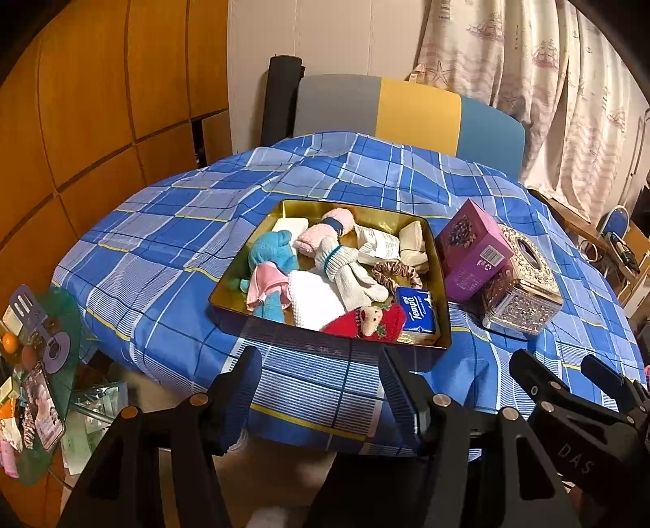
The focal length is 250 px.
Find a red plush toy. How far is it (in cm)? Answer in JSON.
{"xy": [375, 323], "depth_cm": 26.3}
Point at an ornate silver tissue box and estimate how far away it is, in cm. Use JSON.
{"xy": [522, 297], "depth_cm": 24.8}
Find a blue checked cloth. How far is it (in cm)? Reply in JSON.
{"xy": [141, 275], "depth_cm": 36.8}
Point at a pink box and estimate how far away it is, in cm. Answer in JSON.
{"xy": [475, 250], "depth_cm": 27.1}
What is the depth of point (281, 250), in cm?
32.6
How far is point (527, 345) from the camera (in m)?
0.287
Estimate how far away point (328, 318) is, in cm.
30.1
